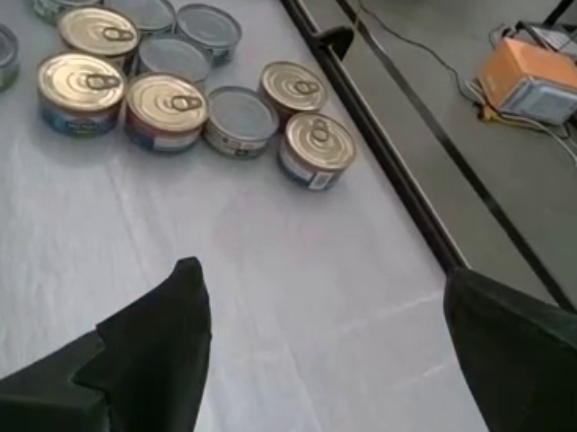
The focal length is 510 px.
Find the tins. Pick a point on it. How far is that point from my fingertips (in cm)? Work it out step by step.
Where the fingertips would meet: at (337, 284), depth ≈ 10.9 cm
Tins: at (158, 71), depth ≈ 55.4 cm
Ahead = object depth − fingertip depth = 55.4 − 10.9 = 44.5 cm
Right of the fingertips ≈ -15.2 cm
Down from the fingertips ≈ -15.6 cm
Distance = √(ahead² + right² + down²) = √(44.5² + (-15.2)² + (-15.6)²) = 49.5 cm
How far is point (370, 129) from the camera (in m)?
0.672
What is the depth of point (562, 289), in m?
1.921
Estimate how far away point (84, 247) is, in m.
0.447
